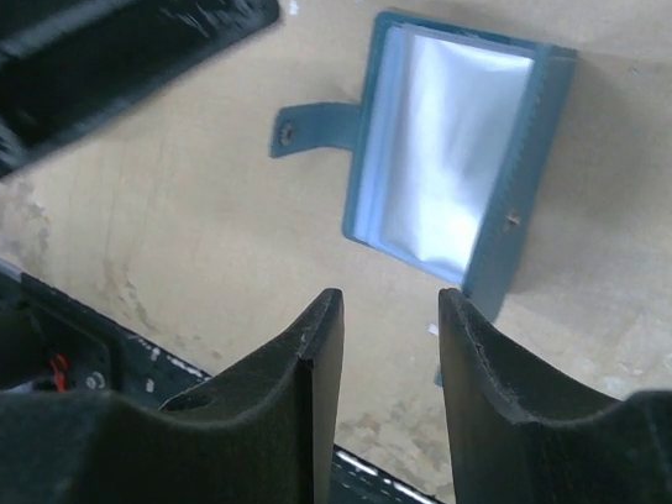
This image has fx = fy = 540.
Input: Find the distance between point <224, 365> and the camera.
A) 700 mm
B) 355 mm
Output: B
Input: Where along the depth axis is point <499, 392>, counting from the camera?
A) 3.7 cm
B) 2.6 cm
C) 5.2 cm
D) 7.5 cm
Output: D
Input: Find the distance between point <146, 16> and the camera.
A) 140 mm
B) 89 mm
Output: A
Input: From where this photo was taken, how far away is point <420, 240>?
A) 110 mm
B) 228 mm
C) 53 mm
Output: B
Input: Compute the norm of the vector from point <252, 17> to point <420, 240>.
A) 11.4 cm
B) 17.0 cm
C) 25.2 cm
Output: A
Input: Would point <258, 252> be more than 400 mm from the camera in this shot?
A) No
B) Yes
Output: A
